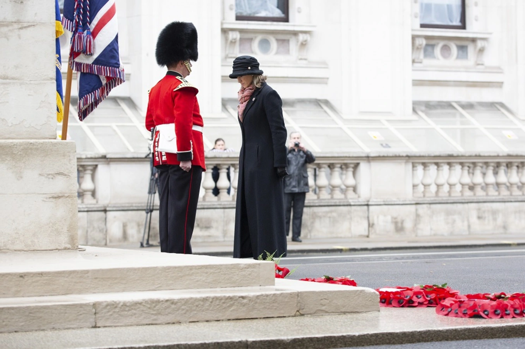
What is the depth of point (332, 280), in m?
14.41
